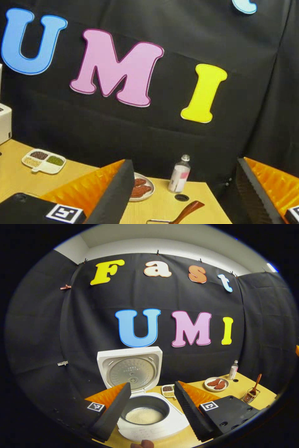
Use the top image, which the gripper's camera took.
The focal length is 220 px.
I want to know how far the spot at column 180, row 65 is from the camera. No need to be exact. About 91 centimeters.
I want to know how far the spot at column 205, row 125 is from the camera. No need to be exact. About 99 centimeters.
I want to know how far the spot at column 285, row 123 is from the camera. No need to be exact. About 89 centimeters.
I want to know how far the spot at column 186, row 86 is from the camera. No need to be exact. About 93 centimeters.
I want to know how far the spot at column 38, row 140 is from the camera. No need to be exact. About 93 centimeters.
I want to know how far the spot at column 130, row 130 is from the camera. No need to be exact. About 95 centimeters.
